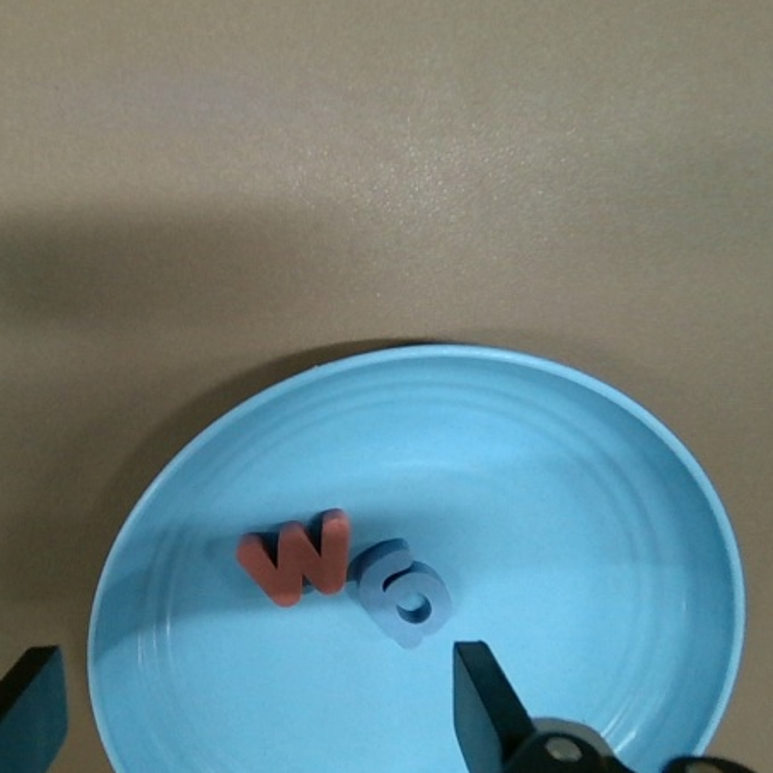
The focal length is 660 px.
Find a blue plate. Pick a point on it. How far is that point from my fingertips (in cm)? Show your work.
Where the fingertips would meet: pixel (260, 652), depth: about 16.4 cm
Blue plate: pixel (575, 533), depth: about 21.1 cm
Ahead = object depth - fingertip depth = 21.1 - 16.4 = 4.7 cm
Right of the fingertips: about 9.8 cm
Down from the fingertips: about -2.1 cm
Straight-line distance = sqrt(ahead^2 + right^2 + down^2) = sqrt(4.7^2 + 9.8^2 + (-2.1)^2) = 11.1 cm
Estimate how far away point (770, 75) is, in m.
0.182
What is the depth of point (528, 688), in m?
0.225
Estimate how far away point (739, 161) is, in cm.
18.8
